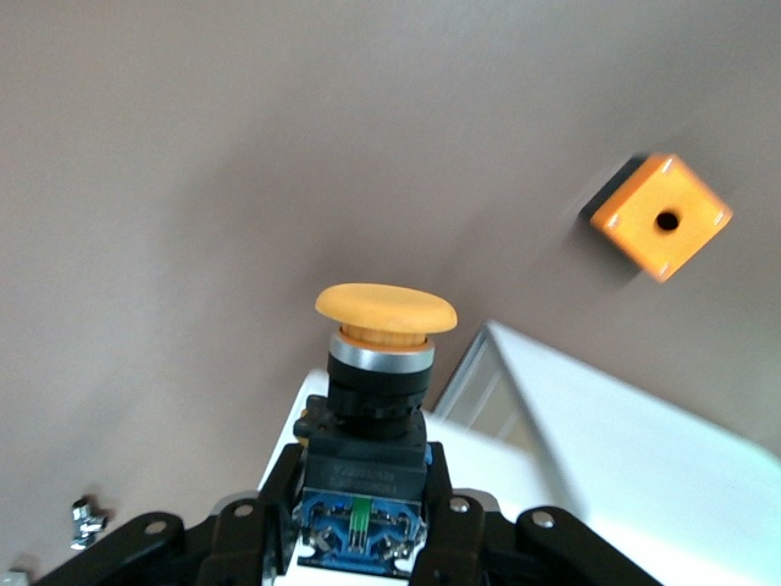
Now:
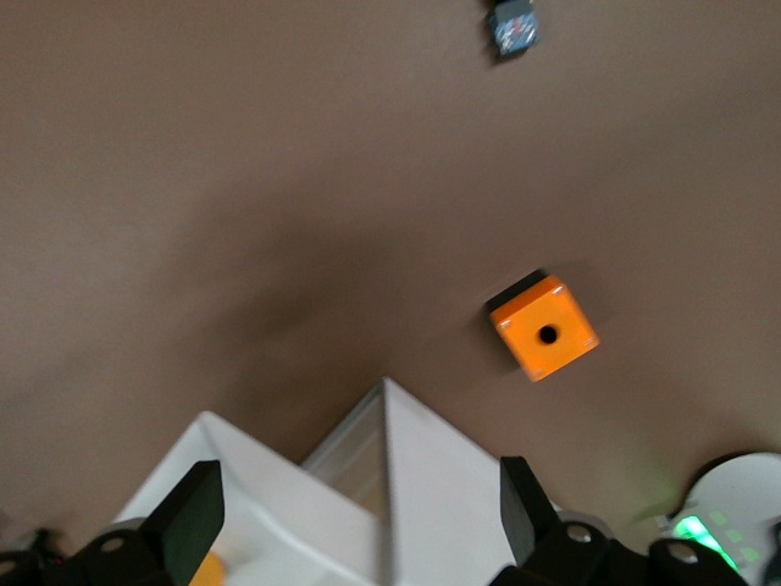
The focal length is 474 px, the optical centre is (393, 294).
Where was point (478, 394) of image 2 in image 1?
[596, 317]
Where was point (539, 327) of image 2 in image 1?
[656, 215]
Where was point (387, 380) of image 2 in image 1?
[491, 324]
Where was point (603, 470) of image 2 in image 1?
[765, 373]
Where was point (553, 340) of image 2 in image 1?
[675, 225]
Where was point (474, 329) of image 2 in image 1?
[574, 242]
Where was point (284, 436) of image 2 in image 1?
hidden
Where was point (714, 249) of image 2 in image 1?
out of view
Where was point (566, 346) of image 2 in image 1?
[693, 228]
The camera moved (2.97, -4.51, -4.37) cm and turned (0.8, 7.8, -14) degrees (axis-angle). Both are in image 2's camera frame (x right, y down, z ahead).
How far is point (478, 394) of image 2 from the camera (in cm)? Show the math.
Match in image 1: (596, 317)
Lens distortion: small
Without the rotation = (596, 317) rotated by (-0.8, -7.8, 14) degrees = (513, 361)
Shift in x = 513 - 478 = 35 px
Pixels from centre = 513 - 393 = 120 px
Depth = (focal length × move right - pixels from centre × move ahead) / shift = (474 × 2.97 - 120 × (-4.37)) / 35 = (1407.78 - (-524.4)) / 35 = 1932.18 / 35 = 55.2 cm
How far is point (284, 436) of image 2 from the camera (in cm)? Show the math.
Match in image 1: hidden, so can't triangulate
Estimated depth ≈ 56.6 cm
